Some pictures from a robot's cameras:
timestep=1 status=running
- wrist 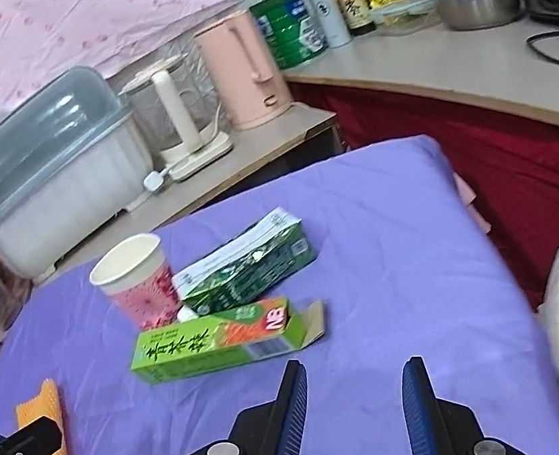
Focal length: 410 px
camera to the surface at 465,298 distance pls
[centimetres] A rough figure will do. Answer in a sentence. In camera coordinates, the surface at 465,298 has a depth of 27 centimetres.
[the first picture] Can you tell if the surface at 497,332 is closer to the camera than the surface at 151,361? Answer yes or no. yes
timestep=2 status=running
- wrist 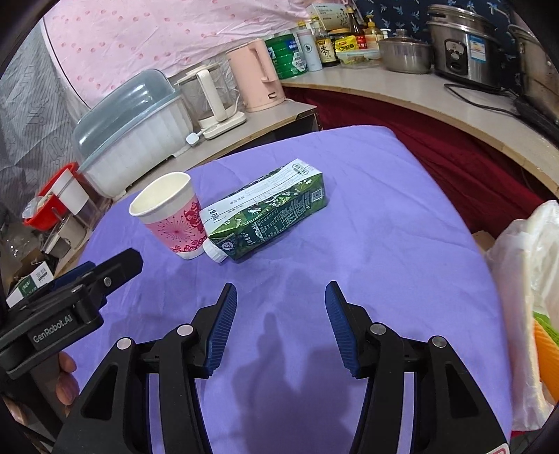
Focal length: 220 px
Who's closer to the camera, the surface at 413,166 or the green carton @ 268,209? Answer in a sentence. Depth-wise, of the surface at 413,166 and the green carton @ 268,209, the nearer is the green carton @ 268,209.
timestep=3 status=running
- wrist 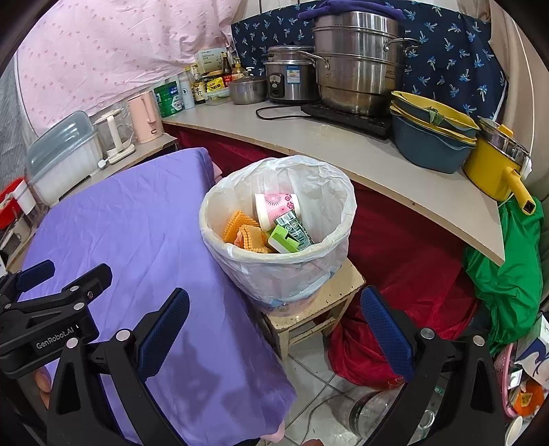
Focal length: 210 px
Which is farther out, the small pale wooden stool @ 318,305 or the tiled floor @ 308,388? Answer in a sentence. Ranking the small pale wooden stool @ 318,305 and the tiled floor @ 308,388 by depth, the farther comes out as the tiled floor.
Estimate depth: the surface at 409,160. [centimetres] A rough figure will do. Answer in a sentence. In this image, the depth of the surface at 409,160 is roughly 40 centimetres.
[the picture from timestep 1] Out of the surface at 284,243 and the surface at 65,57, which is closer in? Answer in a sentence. Comparing the surface at 284,243 and the surface at 65,57, the smaller distance from the camera belongs to the surface at 284,243.
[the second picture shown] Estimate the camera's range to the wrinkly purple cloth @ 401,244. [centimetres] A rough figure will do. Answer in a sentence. The depth of the wrinkly purple cloth @ 401,244 is 17 centimetres.
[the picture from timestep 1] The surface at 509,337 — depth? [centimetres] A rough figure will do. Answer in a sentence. The range from the camera to the surface at 509,337 is 23 centimetres.
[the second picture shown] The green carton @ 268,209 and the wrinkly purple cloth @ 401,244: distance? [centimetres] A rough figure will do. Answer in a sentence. Between the green carton @ 268,209 and the wrinkly purple cloth @ 401,244, the distance is 12 centimetres.
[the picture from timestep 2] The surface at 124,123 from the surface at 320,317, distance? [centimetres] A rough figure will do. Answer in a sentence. The straight-line distance between the surface at 124,123 and the surface at 320,317 is 67 centimetres.
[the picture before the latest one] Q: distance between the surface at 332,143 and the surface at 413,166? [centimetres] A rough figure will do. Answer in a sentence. The straight-line distance between the surface at 332,143 and the surface at 413,166 is 13 centimetres.
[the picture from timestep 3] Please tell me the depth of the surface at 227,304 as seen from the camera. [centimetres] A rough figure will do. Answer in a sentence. The surface at 227,304 sits 26 centimetres from the camera.
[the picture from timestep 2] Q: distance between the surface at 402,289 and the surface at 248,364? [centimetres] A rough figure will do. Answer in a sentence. The surface at 402,289 and the surface at 248,364 are 13 centimetres apart.
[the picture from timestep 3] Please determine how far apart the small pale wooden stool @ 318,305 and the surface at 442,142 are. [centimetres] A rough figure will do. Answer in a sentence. The straight-line distance between the small pale wooden stool @ 318,305 and the surface at 442,142 is 46 centimetres.
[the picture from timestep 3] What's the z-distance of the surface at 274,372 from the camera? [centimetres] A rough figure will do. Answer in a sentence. Measured from the camera, the surface at 274,372 is 31 centimetres away.
